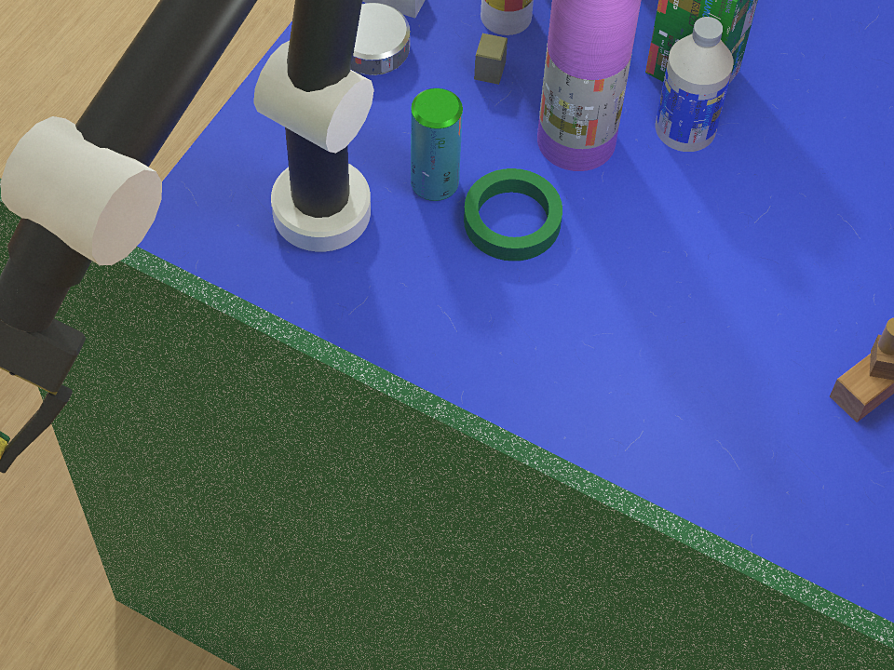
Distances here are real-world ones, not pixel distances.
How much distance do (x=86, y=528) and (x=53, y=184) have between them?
1.237 m

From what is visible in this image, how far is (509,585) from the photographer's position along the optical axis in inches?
63.02

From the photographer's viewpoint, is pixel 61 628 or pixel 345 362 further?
pixel 61 628

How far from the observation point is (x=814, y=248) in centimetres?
183.8

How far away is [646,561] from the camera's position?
55.68 inches

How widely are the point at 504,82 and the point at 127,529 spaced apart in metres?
0.701

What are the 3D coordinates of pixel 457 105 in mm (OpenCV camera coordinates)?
(11, -236, 1758)

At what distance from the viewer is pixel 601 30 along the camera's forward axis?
1688 millimetres

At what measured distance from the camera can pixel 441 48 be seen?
1.972 metres

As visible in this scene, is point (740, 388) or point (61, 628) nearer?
point (740, 388)

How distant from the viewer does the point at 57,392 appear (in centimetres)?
137.1

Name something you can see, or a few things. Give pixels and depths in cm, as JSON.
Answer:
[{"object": "bottle", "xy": [695, 87], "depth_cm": 181.0}]

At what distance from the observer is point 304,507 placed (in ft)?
5.622

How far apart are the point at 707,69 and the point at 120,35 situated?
1.363 meters

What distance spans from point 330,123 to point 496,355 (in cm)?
30.4

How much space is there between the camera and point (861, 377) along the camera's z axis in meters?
1.712

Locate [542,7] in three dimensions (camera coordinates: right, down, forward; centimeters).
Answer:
(11.2, -38.4, 200.8)
